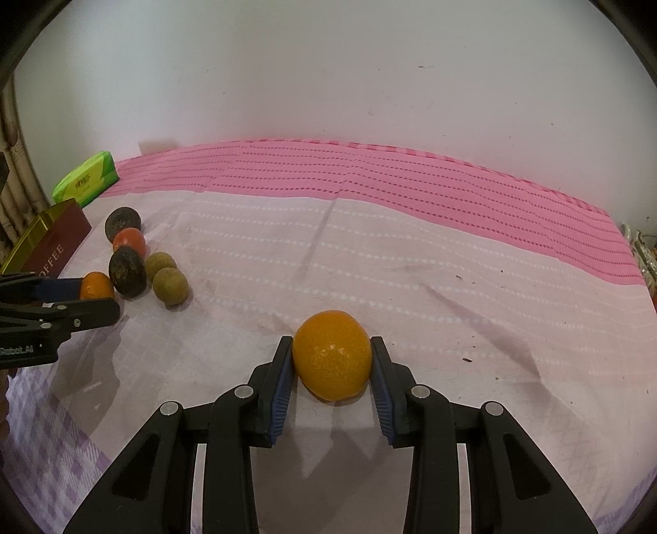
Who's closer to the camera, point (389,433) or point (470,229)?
point (389,433)

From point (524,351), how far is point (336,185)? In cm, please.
21.0 centimeters

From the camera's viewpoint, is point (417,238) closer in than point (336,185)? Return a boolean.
true

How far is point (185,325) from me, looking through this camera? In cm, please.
13.7 centimeters

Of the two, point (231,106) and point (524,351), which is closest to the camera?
point (524,351)

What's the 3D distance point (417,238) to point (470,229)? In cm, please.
5.8 centimeters

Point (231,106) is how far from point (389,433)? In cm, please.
41.6 centimeters

